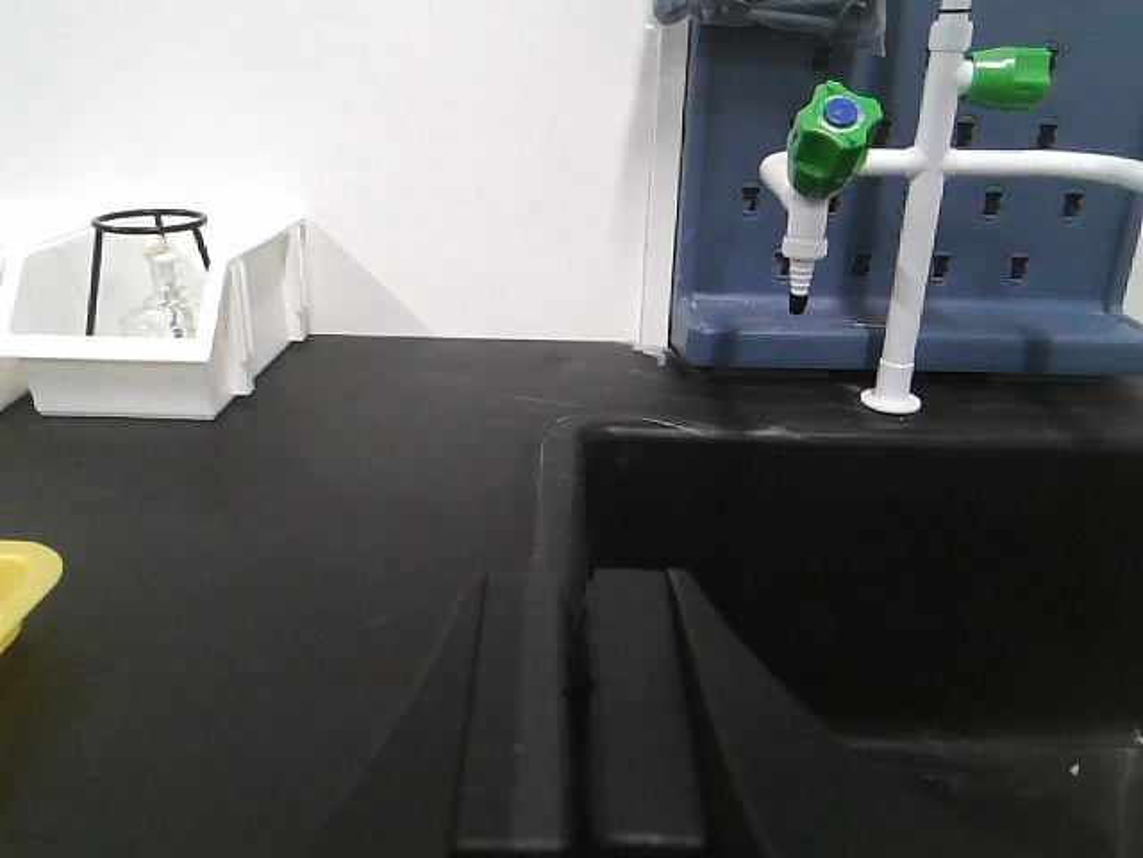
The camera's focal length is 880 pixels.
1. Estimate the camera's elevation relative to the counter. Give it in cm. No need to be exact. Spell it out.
Twenty-six centimetres.
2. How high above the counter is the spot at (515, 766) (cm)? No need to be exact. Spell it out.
Twenty centimetres.
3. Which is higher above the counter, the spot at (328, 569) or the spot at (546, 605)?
The spot at (546, 605).
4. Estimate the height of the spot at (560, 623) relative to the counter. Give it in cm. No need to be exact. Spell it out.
Twenty centimetres.
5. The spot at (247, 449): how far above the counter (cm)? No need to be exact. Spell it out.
Zero centimetres.
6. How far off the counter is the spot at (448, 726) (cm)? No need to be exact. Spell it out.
Twenty centimetres.
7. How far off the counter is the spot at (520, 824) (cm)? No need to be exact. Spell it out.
Twenty centimetres.
